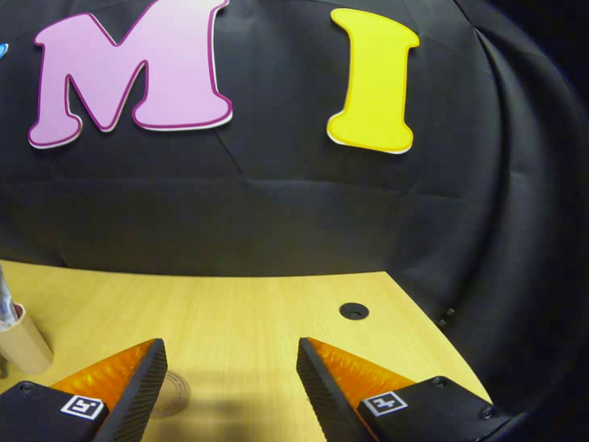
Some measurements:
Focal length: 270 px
From the viewpoint of this shot, is the point at (x=294, y=238) under 0.65 meters away? Yes or no? Yes.
Which is nearest the camera out of the point at (x=433, y=328) and the cup near (x=19, y=343)? cup near (x=19, y=343)
From the camera, how far is the point at (x=275, y=58) (m)? A rough figure will do. Leave out the unit. 0.33
I need to know which is nearer the camera, the point at (x=241, y=264) or the point at (x=134, y=341). point at (x=134, y=341)
